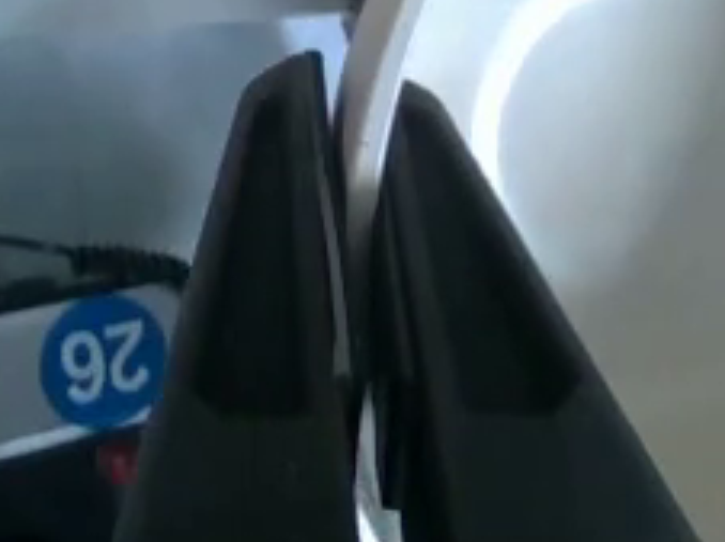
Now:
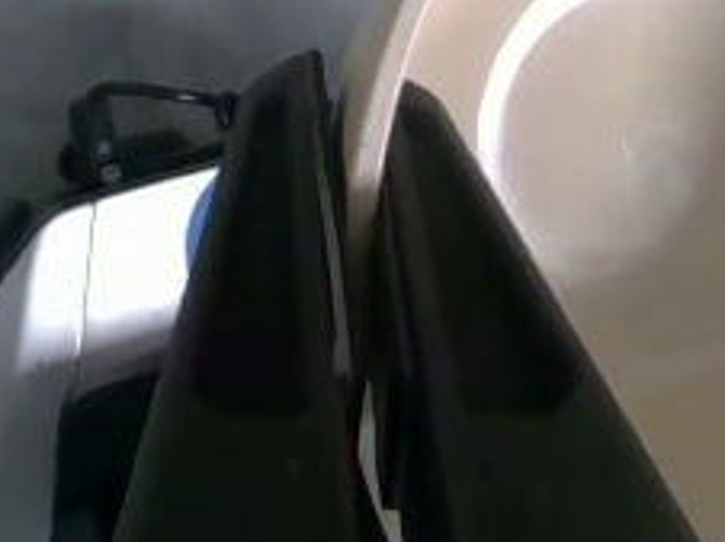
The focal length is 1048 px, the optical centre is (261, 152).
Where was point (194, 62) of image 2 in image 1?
[74, 223]
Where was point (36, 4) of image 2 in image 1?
out of view
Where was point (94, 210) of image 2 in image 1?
out of view
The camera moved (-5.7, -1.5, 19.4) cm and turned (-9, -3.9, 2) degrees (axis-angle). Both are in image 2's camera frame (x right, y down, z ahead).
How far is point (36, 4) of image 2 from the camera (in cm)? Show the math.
In image 1: out of view, so can't triangulate
Estimated depth: about 74.8 cm
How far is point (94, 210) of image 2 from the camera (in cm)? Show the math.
In image 1: out of view, so can't triangulate
Estimated depth: about 52.3 cm
